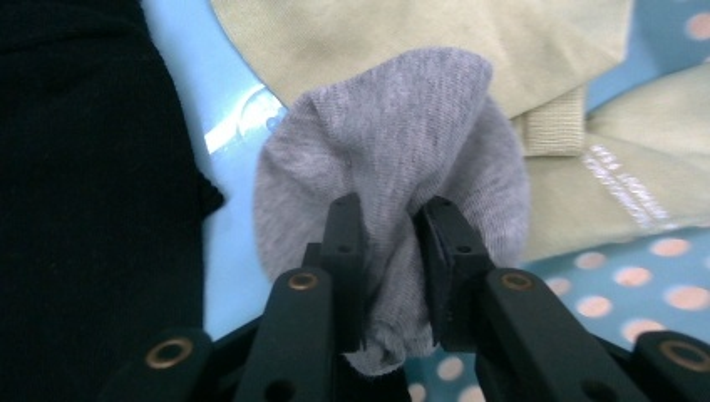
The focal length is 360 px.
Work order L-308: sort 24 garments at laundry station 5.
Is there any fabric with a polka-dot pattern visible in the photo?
Yes, a blue surface with pale dots is visible.
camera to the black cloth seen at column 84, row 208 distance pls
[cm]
The depth is 10.4 centimetres.
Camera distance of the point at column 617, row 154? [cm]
The point at column 617, row 154 sits about 11.5 centimetres away.
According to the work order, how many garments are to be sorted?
The work order specifies that 24 garments are to be sorted.
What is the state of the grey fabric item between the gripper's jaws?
Bunched up and gripped
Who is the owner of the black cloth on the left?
The photo does not show who owns the black cloth.
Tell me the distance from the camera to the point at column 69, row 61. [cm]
That's 9.4 centimetres.
